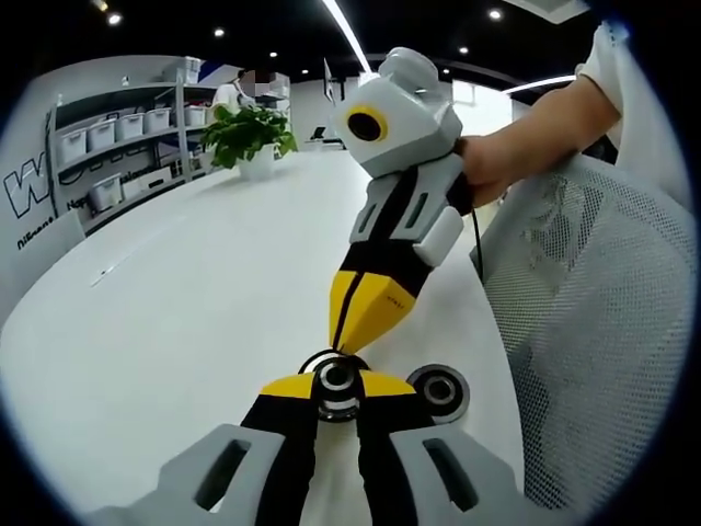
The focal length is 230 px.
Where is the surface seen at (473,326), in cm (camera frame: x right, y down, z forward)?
(11.1, 5.0, 17.7)

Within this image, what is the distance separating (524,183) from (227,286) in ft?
1.23

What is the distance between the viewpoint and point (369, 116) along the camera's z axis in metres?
0.12

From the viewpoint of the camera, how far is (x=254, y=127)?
634 mm

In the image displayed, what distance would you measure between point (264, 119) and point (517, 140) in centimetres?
78.9

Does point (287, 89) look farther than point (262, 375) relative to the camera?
Yes

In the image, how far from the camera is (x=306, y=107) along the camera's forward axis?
4545mm

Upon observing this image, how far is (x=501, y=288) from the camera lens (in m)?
0.22

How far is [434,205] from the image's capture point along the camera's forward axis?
4.52 inches

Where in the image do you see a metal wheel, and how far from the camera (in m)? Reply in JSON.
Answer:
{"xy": [337, 386], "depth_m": 0.121}

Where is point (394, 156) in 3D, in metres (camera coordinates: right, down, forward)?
(0.032, -0.076, 0.141)

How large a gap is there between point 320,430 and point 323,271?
169mm

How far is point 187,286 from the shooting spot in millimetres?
229

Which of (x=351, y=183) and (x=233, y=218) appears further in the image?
(x=351, y=183)

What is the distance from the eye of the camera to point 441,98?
113 millimetres

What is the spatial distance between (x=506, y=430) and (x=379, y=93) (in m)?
0.22

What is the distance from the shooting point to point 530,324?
16.3 centimetres

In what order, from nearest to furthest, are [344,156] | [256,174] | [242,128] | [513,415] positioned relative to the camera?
[513,415] < [242,128] < [256,174] < [344,156]
